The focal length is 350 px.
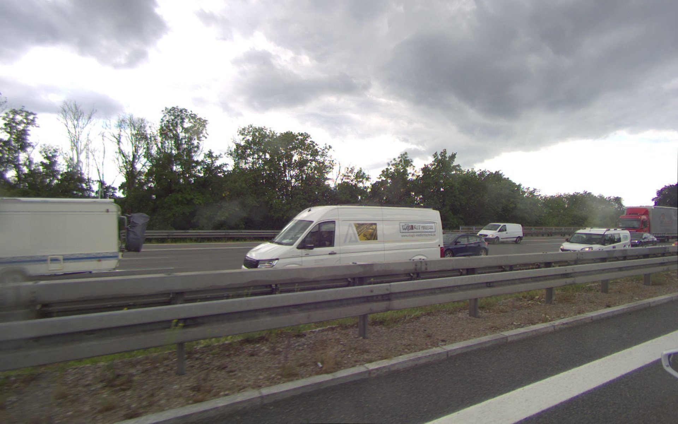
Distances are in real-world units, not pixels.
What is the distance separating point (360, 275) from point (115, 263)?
9846mm

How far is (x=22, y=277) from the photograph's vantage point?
32.7 ft

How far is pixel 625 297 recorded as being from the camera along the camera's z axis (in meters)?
6.28

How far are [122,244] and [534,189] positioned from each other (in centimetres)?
6381

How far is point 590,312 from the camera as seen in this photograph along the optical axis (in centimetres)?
528

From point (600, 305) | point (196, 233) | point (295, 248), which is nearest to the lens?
point (600, 305)

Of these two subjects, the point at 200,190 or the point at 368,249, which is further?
the point at 200,190

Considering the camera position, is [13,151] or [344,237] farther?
[13,151]

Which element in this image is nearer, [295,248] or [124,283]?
[295,248]

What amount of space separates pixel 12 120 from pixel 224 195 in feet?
108

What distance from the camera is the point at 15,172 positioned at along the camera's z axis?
180 feet

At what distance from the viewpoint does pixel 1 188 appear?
135 feet

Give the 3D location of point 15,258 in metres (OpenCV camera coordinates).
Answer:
(-9.04, 1.18, 9.64)

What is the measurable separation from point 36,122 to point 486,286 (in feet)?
243

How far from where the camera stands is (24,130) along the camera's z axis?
176 feet

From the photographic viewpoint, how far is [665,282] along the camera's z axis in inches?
314

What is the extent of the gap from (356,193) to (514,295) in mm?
51473

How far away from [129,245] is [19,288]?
282 centimetres

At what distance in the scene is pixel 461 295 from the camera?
4.62m

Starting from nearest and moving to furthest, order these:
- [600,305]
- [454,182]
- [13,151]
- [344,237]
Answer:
[600,305]
[344,237]
[454,182]
[13,151]

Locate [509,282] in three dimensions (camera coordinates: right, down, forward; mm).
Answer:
(2507, 977, 5181)

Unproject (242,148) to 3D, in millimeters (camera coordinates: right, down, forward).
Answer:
(-15938, -10107, 55672)

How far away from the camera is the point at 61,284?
10330mm
